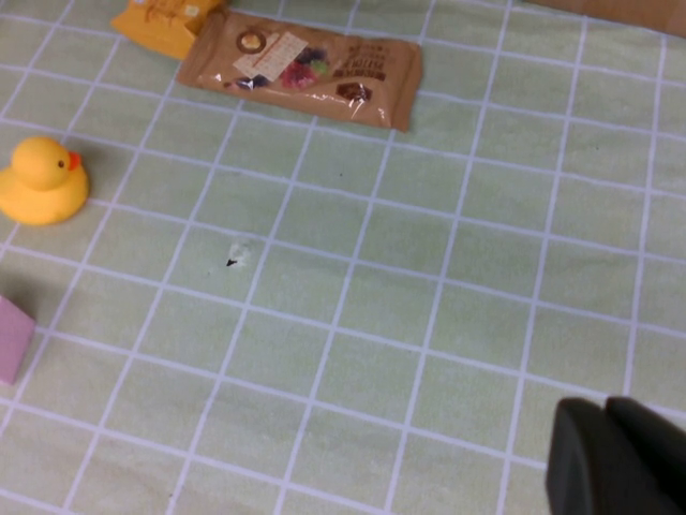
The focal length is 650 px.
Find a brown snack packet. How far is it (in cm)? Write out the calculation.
Position in the image: (294, 67)
Edge pixels: (192, 48), (417, 89)
Apparent size = √((417 − 192)² + (89 − 48)²) = 229 px
True size ≈ 14.1 cm
Distance from the camera = focal length × true size ÷ apparent size = 650 × 14.1 ÷ 229 = 40.0 cm
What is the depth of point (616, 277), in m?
0.337
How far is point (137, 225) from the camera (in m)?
0.367
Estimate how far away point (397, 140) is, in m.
0.381
